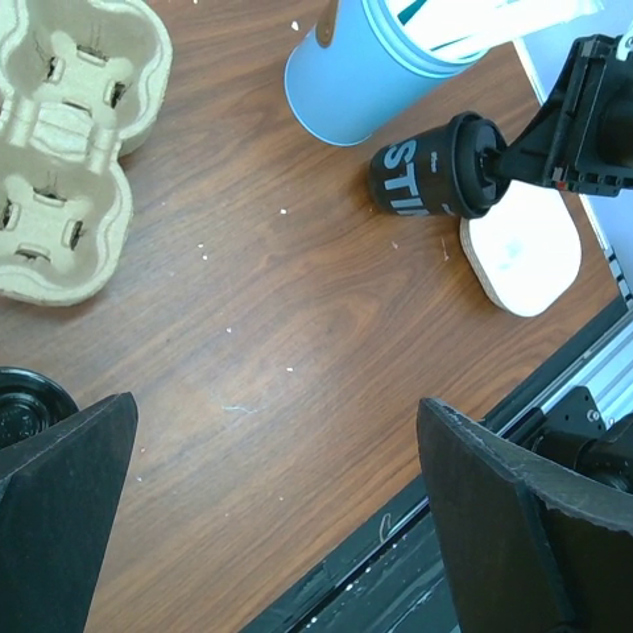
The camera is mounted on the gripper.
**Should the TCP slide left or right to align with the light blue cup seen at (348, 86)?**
Right, as far as I can tell.

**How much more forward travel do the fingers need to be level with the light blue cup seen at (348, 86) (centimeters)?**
I'd say 32.8 centimeters.

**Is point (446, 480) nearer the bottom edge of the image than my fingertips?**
Yes.

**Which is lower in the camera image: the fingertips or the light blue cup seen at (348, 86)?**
The fingertips are lower in the camera image.

